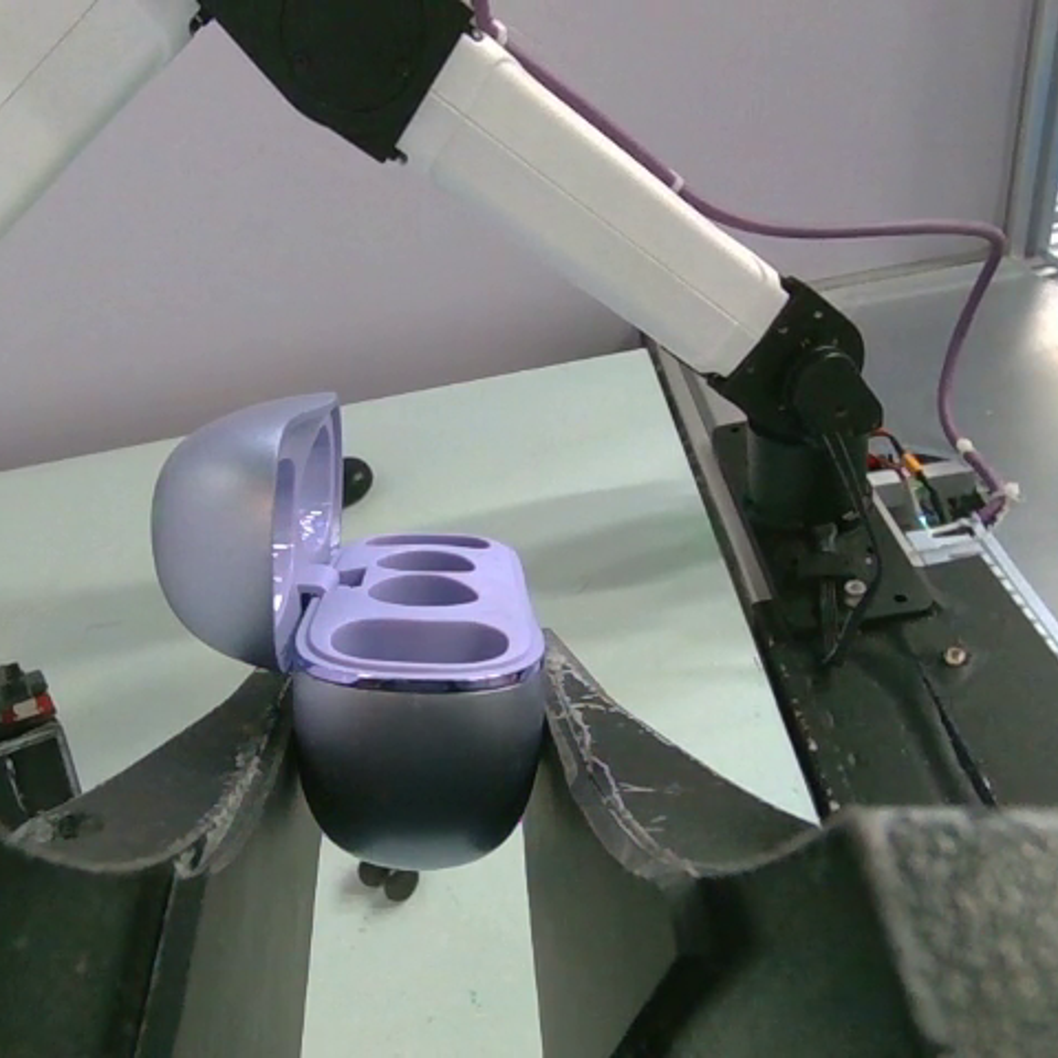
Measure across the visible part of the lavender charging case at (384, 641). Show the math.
Actual size: about 5.5 cm
Edges: (231, 416), (512, 830)
Size in pixels = sqrt((512 - 231)^2 + (830 - 416)^2) = 500 px
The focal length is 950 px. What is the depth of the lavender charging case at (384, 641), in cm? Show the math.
Distance = focal length * actual size / size in pixels = 950 * 5.5 / 500 = 10.4 cm
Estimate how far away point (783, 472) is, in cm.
49.7
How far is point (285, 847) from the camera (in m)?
0.087
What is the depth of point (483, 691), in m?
0.094
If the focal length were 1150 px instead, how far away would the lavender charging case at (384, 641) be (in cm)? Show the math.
Distance = focal length * actual size / size in pixels = 1150 * 5.5 / 500 = 12.7 cm
